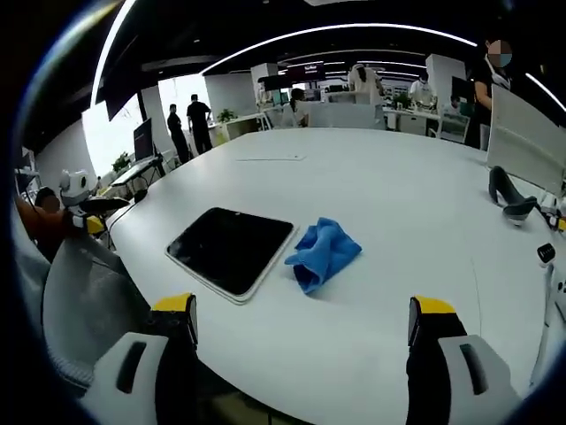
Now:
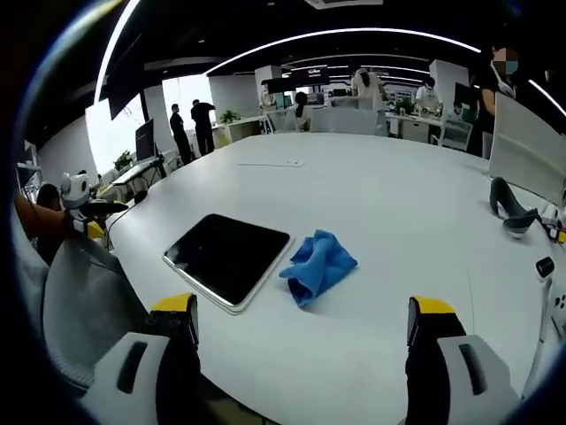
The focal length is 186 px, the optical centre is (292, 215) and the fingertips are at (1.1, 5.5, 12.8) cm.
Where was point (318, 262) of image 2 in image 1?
[323, 248]
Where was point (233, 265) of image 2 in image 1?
[236, 256]
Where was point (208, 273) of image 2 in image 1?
[211, 266]
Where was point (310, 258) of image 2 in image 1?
[315, 245]
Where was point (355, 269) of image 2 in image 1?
[360, 255]
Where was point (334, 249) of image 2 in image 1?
[338, 236]
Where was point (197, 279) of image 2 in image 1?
[200, 273]
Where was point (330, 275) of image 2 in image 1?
[335, 261]
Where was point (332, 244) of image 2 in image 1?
[336, 232]
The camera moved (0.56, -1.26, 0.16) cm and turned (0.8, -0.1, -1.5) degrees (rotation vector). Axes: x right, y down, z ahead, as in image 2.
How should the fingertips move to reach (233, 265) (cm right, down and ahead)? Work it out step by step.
In image 1: (236, 256)
Lens distortion: small
Without the rotation = (236, 256) rotated by (-0.8, 0.1, 1.5) degrees = (235, 257)
Shift in y = 257 − 265 = -8 px, too small to triangulate
Estimated depth ≈ 27.4 cm
Right of the camera ≈ -9.3 cm
Down from the camera ≈ 7.8 cm
From the fingertips = (right, down, depth) − fingertips = (-9.3, 7.8, 27.4) − (1.1, 5.5, 12.8) = (-10.4, 2.3, 14.6) cm
Would the fingertips close on that exact spot? no
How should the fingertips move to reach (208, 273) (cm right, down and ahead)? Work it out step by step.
In image 1: (211, 266)
Lens distortion: too large to triangulate
Estimated depth ≈ 26.5 cm
Right of the camera ≈ -13.4 cm
Down from the camera ≈ 9.2 cm
From the fingertips = (right, down, depth) − fingertips = (-13.4, 9.2, 26.5) − (1.1, 5.5, 12.8) = (-14.5, 3.7, 13.7) cm
Would the fingertips close on that exact spot? no
